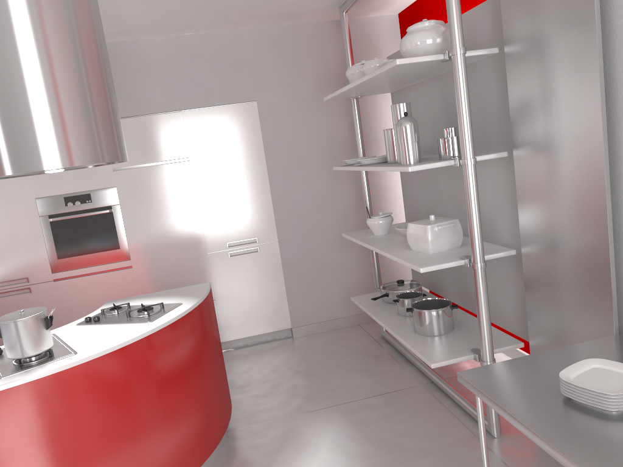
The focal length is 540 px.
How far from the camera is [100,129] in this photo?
2.28 meters

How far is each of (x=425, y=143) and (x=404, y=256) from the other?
1.10 meters

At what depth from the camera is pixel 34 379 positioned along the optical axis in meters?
2.09

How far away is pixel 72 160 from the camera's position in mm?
2184

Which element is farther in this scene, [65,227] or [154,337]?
[65,227]

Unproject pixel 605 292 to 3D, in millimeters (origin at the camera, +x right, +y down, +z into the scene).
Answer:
(1186, 237, 2175)

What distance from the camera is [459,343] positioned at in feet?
9.80

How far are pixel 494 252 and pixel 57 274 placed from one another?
3.27 metres

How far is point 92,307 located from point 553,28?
3.74 m

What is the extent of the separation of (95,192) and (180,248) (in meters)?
0.78

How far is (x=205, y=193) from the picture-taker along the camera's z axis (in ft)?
14.4

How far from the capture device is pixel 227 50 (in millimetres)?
4296

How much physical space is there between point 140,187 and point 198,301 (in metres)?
1.76

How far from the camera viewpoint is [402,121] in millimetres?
2814

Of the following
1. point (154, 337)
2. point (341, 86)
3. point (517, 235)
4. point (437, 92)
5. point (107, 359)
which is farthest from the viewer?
point (341, 86)

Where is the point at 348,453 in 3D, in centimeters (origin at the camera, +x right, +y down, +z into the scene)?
(20, 115, 281)

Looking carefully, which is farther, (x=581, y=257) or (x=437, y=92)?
(x=437, y=92)

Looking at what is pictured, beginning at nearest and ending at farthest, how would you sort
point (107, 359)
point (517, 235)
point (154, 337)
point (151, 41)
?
point (107, 359), point (154, 337), point (517, 235), point (151, 41)

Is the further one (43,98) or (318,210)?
(318,210)

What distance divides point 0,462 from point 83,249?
2.40m

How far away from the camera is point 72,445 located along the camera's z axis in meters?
2.18

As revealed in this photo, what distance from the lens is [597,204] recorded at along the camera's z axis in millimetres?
2134

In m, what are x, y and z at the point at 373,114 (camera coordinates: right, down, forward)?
(0.53, -1.02, 4.61)
